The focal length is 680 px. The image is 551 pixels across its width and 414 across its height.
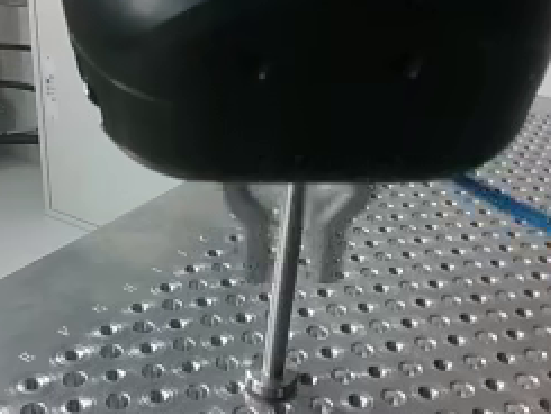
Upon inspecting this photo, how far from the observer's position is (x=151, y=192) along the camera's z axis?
1.609 meters

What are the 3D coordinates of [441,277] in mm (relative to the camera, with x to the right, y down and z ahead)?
(81, 35, 338)

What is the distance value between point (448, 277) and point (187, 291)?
12.8 centimetres

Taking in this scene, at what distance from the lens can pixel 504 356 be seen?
287 mm

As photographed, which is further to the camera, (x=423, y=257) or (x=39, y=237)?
(x=39, y=237)

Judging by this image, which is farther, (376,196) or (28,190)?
(28,190)

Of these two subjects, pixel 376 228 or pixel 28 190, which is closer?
pixel 376 228

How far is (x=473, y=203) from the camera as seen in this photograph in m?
0.422

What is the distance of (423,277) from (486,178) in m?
0.151

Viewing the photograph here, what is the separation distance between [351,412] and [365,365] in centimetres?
2.8

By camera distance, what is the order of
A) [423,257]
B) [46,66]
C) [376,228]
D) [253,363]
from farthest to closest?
[46,66], [376,228], [423,257], [253,363]

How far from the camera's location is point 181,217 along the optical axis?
0.370 m

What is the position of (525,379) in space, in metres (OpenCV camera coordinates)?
(0.098, 0.068, 0.276)

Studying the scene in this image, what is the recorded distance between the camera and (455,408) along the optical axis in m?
0.252

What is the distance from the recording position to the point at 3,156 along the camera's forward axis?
2.123m

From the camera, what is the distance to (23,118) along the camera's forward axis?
2.026 metres

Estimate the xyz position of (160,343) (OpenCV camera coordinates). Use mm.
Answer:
(-46, 54, 269)

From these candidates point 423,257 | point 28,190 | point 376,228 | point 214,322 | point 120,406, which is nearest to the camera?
point 120,406

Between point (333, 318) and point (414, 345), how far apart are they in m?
0.035

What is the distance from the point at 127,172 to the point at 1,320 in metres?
1.378

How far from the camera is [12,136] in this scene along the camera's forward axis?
200.6 cm

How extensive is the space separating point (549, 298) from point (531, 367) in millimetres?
62

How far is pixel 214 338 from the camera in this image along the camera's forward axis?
27.6 centimetres
